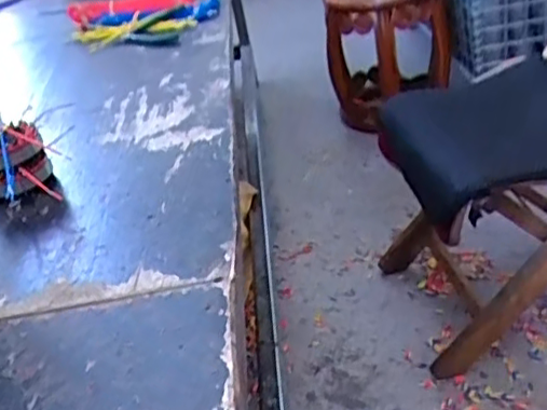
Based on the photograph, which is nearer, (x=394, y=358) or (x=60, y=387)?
(x=60, y=387)

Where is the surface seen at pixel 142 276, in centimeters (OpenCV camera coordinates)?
(-11.7, 6.4, 61.1)

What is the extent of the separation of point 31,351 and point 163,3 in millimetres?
961

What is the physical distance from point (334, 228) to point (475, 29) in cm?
54.3

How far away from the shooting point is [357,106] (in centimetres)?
192.4

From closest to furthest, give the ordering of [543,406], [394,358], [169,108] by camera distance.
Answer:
[169,108]
[543,406]
[394,358]

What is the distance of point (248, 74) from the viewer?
7.172 ft

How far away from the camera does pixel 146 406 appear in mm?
482

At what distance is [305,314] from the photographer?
1318 millimetres

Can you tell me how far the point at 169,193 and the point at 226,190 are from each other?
6.7cm

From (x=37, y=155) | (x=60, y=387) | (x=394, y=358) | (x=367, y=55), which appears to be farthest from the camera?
(x=367, y=55)

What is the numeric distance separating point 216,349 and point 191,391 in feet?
0.137

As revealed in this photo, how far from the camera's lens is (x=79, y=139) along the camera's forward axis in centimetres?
89.1

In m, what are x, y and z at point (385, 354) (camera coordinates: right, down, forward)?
(0.197, 0.263, 1.211)

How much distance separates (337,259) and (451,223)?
419 mm

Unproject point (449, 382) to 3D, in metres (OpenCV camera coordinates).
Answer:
(0.282, 0.285, 1.110)

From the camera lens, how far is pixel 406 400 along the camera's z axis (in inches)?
43.73

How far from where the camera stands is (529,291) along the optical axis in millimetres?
1051

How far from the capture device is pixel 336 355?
1225 millimetres

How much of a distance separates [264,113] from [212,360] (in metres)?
1.644

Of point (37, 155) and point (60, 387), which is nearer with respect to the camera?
point (60, 387)

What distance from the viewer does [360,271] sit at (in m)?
1.390

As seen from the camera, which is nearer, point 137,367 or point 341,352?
point 137,367
